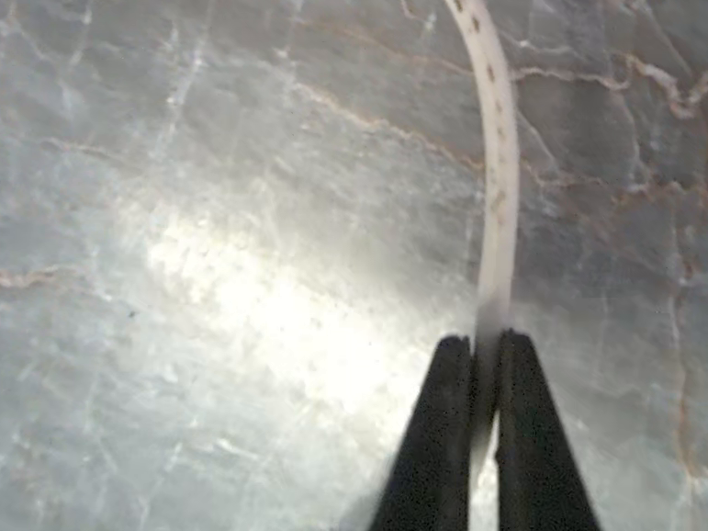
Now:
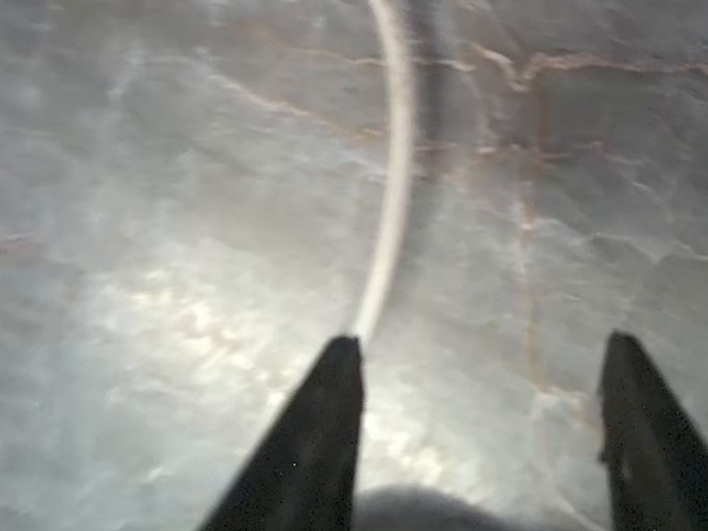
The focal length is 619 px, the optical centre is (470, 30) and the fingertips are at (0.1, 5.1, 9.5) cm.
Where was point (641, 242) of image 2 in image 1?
out of view
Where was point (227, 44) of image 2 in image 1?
[312, 46]
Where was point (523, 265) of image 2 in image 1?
[677, 328]
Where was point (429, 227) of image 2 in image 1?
[561, 277]
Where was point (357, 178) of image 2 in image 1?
[473, 215]
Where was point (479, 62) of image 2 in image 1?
[634, 78]
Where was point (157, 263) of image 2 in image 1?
[225, 305]
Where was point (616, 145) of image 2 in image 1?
out of view
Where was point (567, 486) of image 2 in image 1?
out of view
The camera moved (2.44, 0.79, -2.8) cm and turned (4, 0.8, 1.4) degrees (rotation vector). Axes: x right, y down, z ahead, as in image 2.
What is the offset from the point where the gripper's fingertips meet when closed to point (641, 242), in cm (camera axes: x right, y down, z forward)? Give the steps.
In image 1: out of view, so can't triangulate
Depth ≈ 13.1 cm
Right of the camera ≈ 3.6 cm
Down from the camera ≈ 4.2 cm
From the fingertips = (right, down, depth) - fingertips = (3.6, 4.2, 13.1) - (0.1, 5.1, 9.5) = (3.5, -0.9, 3.6) cm
Is that point where the fingertips would close? no
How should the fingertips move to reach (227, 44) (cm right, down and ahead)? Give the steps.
In image 1: (312, 46)
Lens distortion: small
Corrected for the turn = (312, 46) rotated by (-4, -0.8, -1.4) degrees = (303, 94)
Parallax in x = 303 - 227 = 76 px
Pixels from centre = 303 - 470 = -167 px
Depth = (focal length × move right - pixels from centre × move ahead) / parallax = (619 × 2.44 - (-167) × (-2.8)) / 76 = (1510.36 - 467.6) / 76 = 1042.76 / 76 = 13.7 cm
Right of the camera = (x - centre x) × depth / focal length = (227 - 470) × 13.7 / 619 = -5.4 cm
Down from the camera = (y - centre y) × depth / focal length = (44 - 30) × 13.7 / 619 = 0.3 cm
From the fingertips = (right, down, depth) - fingertips = (-5.4, 0.3, 13.7) - (0.1, 5.1, 9.5) = (-5.5, -4.8, 4.2) cm
Is that point where the fingertips would close? no
